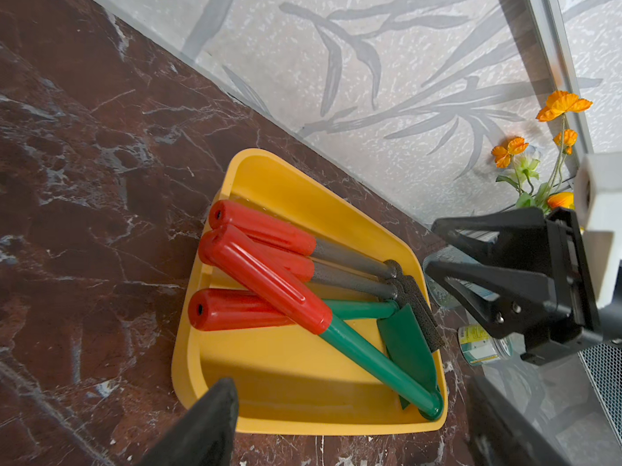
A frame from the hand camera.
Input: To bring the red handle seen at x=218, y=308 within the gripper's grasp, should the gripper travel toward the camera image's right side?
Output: no
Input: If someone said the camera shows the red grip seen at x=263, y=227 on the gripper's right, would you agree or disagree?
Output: disagree
